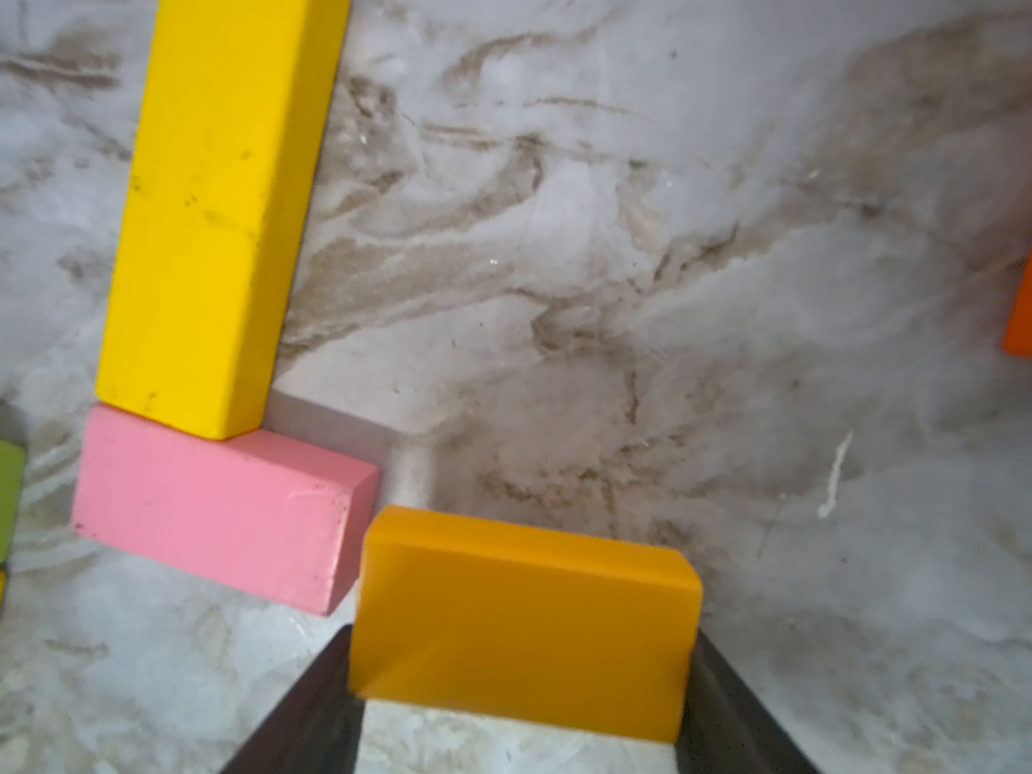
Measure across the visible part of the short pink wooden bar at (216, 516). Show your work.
Physical span ≈ 2.9 cm
Endpoints: (198, 575), (243, 435)
Apparent span = √((243 - 198)² + (575 - 435)²) = 147 px
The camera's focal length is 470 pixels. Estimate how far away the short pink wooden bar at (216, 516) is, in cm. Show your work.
Depth = focal length × physical span / apparent span = 470 × 2.9 / 147 = 9.3 cm
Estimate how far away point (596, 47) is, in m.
0.10
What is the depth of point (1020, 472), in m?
0.10
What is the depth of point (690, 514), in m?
0.10
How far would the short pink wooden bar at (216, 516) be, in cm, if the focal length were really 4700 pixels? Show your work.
Depth = focal length × physical span / apparent span = 4700 × 2.9 / 147 = 92.7 cm
